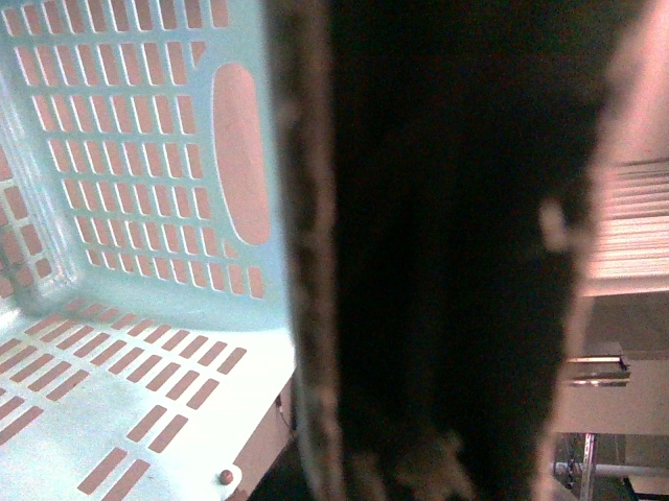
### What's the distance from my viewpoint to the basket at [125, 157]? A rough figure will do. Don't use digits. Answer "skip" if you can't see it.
twenty-seven centimetres

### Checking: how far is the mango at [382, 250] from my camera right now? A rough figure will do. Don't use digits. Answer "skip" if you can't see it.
skip

